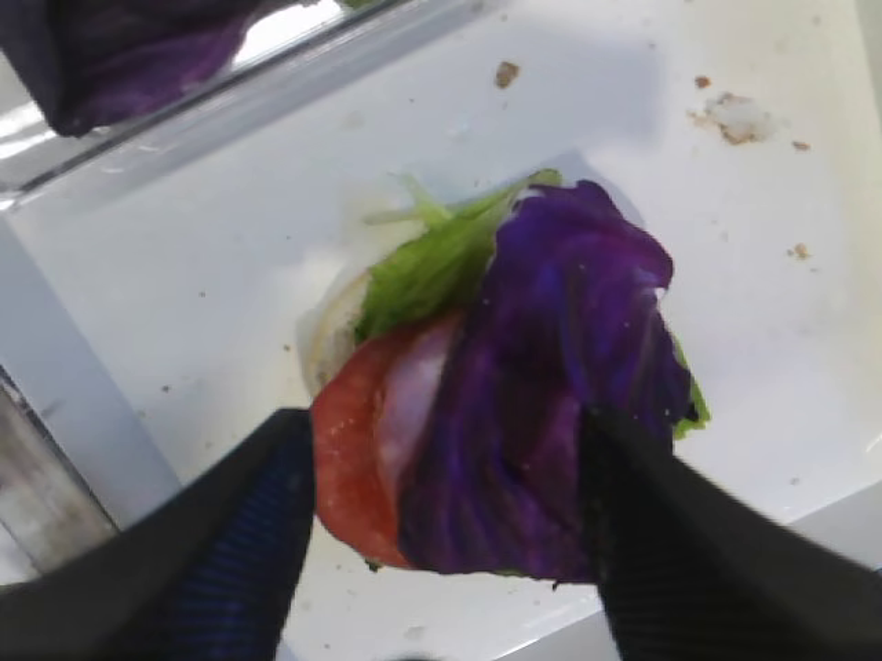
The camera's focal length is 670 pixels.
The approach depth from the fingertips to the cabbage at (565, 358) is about 2.8 cm.
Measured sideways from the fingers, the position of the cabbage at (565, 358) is 2.6 cm right.
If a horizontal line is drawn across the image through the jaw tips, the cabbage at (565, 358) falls above it.
